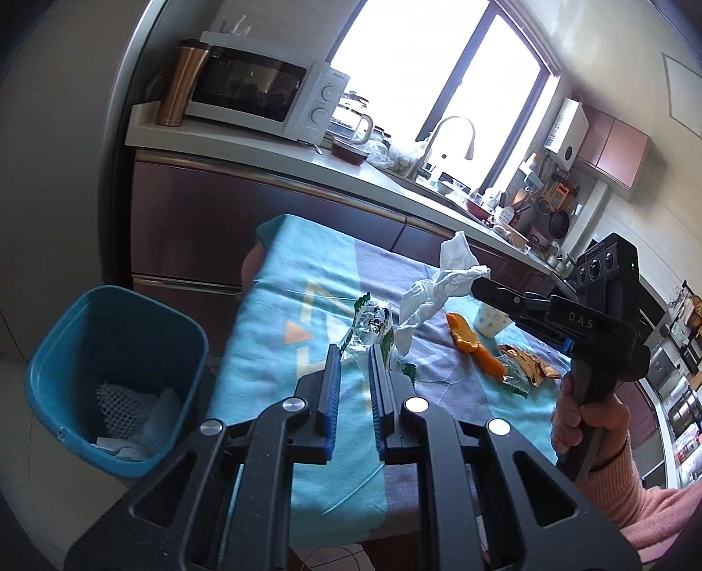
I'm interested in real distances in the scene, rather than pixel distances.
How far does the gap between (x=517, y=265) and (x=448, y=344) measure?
1.120 meters

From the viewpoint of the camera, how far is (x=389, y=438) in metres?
0.069

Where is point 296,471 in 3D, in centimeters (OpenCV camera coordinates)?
(-3.9, 12.9, 15.2)

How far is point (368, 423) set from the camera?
0.695 ft

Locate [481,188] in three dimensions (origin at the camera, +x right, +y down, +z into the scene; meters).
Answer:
(0.943, -0.700, 1.721)

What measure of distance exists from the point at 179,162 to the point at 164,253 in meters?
0.232

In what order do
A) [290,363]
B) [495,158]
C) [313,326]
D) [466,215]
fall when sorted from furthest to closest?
[495,158] > [466,215] > [313,326] > [290,363]

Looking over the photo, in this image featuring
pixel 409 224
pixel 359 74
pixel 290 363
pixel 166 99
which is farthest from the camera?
pixel 359 74

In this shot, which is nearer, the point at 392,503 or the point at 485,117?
the point at 392,503

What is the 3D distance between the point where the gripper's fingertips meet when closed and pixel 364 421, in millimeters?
116

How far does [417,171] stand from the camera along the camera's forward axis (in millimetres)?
1222

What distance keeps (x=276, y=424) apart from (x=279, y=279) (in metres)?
0.256

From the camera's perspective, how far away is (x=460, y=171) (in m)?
1.581

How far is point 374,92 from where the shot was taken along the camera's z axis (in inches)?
42.82

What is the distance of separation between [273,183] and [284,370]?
461 millimetres

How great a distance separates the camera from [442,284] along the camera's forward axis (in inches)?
8.50

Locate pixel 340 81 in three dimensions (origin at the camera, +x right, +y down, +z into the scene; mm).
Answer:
(-34, -581, 612)

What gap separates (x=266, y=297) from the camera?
282 millimetres

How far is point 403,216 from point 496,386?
0.544 metres

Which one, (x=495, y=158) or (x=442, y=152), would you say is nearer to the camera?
(x=442, y=152)

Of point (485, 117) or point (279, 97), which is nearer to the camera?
point (279, 97)

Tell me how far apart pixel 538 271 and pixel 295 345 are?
1.653 metres

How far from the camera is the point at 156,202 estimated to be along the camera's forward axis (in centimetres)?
46.2

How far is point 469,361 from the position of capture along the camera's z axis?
356mm

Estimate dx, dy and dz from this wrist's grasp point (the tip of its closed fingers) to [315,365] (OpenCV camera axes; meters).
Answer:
(-0.033, 0.039, 0.107)

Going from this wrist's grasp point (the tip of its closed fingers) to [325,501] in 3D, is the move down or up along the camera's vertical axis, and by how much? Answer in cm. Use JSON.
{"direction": "down", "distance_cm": 11.4}

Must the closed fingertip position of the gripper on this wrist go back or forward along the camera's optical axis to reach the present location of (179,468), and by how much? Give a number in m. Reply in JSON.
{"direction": "back", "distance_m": 0.081}
